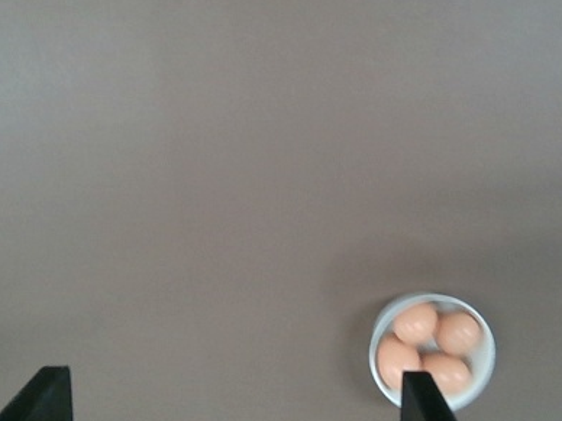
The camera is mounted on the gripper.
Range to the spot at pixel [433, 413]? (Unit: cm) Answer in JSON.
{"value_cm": 12.6}
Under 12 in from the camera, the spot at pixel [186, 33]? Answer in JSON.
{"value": false}
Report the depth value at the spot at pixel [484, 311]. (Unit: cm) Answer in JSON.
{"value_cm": 58.3}
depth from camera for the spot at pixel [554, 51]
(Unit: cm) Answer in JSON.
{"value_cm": 53.7}
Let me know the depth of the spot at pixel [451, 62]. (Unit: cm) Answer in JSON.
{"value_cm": 53.6}
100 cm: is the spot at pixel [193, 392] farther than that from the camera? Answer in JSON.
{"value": false}
